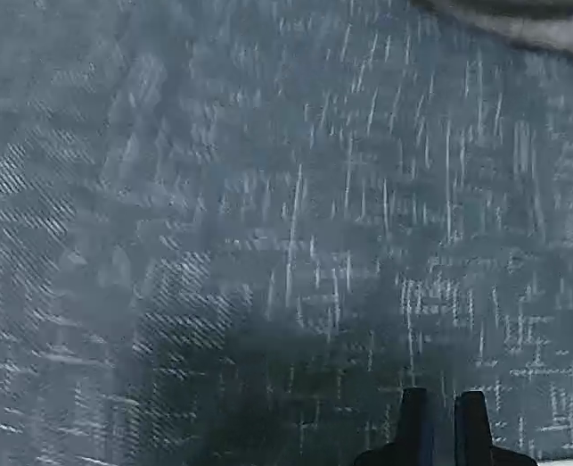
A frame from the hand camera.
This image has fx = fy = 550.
**Question:** Which is farther out, the spot at pixel (548, 29) or the spot at pixel (169, 330)?
**Answer:** The spot at pixel (548, 29).

**Question:** Distance of the spot at pixel (337, 176) from the lens?
**Answer:** 6.7 inches.

**Question:** I'm checking: the spot at pixel (9, 95) further than 8.7 inches from the camera? Return a boolean.
**Answer:** False

**Question:** What is the direct line distance between the spot at pixel (9, 95) and the spot at pixel (337, 176)?
**Answer:** 4.5 inches.

